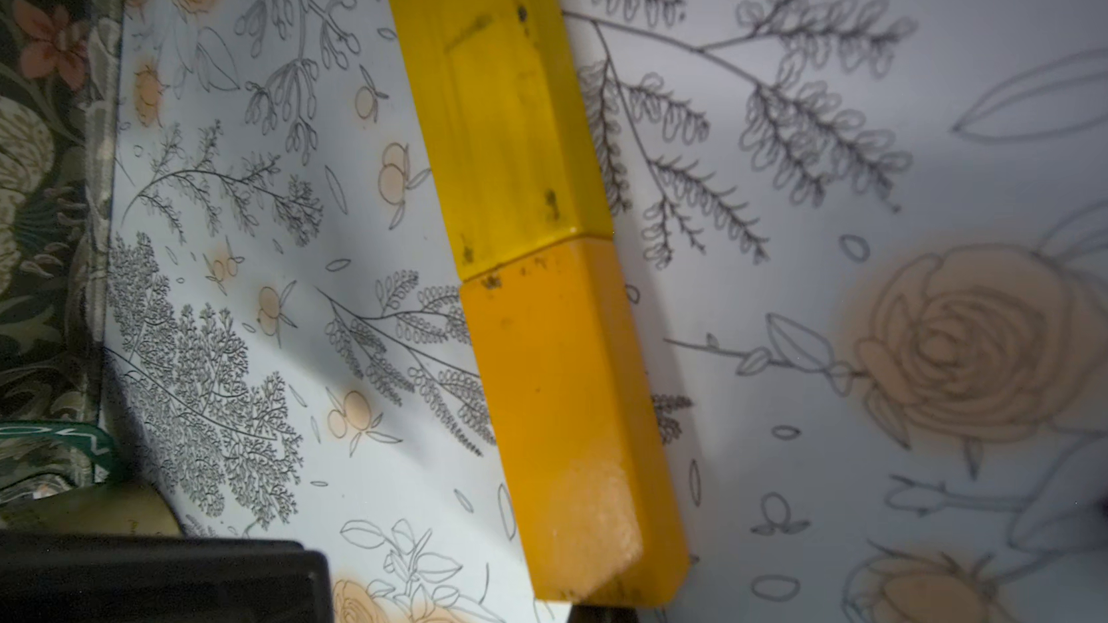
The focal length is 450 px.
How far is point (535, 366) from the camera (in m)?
0.084
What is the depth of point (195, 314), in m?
0.168
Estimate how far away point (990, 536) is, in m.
0.068
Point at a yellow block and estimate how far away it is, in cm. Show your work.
Pixel: (548, 308)
Opposite edges: (500, 450), (652, 413)
Size in the image = sqrt((652 - 500)^2 + (450 - 413)^2) = 156 px
Physical size: about 3.1 cm
Depth = focal length * physical size / size in the image = 450 * 3.1 / 156 = 8.9 cm
